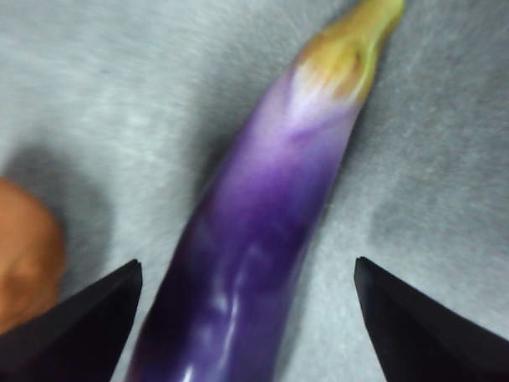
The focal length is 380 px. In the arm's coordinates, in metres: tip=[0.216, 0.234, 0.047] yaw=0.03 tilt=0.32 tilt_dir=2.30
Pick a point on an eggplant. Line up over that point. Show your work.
Eggplant: at (212, 328)
Going straight down, the gripper lands at: (251, 270)
Error right in the picture ≈ -0.003 m
Error up in the picture ≈ -0.003 m
Picture right, in the arm's axes = (cos(yaw), sin(yaw)) = (cos(0.03), sin(0.03)) = (1.000, 0.030)
Picture up, in the arm's axes = (-sin(yaw), cos(yaw)) = (-0.030, 1.000)
Move = error right × picture right + error up × picture up = -0.003 × (1.000, 0.030) + (-0.003) × (-0.030, 1.000) = (-0.003, -0.003) m
Goal = tip + move = (0.216, 0.234) + (-0.003, -0.003) = (0.213, 0.231) m
Distance to move = √((-0.003)² + (-0.003)²) = 0.004 m
Already lined up (within 0.02 m)? 0.004 < 0.02, so yes
